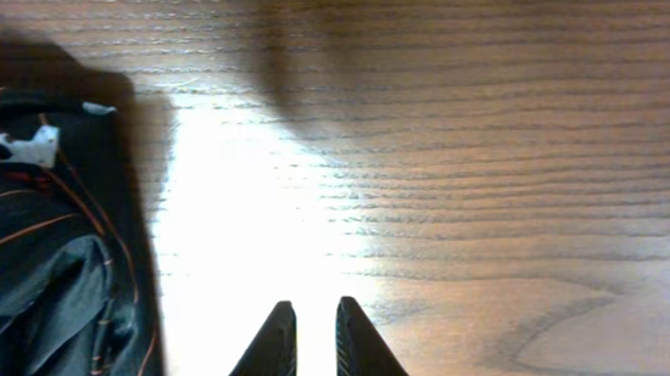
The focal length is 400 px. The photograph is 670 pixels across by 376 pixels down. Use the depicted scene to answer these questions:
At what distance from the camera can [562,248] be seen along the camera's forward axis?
0.528ft

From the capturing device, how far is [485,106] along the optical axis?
132 mm

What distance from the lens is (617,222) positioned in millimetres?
158

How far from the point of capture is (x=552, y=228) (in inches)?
6.14

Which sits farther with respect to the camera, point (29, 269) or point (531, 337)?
point (531, 337)

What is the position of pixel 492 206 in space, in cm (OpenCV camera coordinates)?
(5.8, 0.7, 14.9)

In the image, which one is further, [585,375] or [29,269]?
[585,375]

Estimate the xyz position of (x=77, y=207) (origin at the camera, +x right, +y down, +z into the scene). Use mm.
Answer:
(-78, 6, 115)

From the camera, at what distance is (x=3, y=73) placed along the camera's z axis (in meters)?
0.111

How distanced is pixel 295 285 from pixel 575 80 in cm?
12.1

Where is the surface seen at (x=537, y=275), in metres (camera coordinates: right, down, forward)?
(0.083, 0.036, 0.166)

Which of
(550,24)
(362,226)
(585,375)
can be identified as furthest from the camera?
(585,375)

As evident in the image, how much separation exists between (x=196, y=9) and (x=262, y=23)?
1.9 cm

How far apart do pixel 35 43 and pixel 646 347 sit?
27.2 centimetres

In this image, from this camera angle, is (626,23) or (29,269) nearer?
(29,269)

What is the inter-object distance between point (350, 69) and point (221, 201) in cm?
6.3

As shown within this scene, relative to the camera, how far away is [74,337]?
0.435ft

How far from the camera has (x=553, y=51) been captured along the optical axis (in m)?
0.126

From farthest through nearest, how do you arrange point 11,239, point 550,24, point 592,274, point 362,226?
point 592,274 → point 362,226 → point 550,24 → point 11,239

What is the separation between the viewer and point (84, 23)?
0.108m

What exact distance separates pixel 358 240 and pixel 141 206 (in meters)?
0.079

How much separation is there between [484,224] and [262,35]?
0.341 ft

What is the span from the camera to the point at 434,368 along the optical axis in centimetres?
18.5
